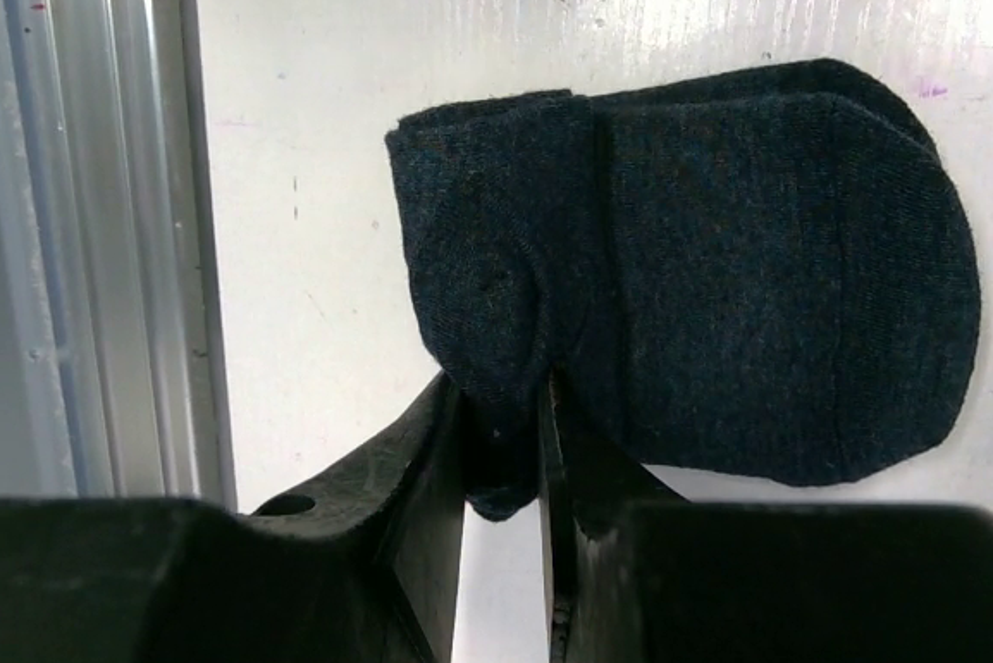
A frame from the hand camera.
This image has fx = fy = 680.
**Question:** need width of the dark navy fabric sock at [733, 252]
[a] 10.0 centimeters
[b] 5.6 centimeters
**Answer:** [a]

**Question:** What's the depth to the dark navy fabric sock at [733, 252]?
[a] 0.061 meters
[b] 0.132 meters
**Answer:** [b]

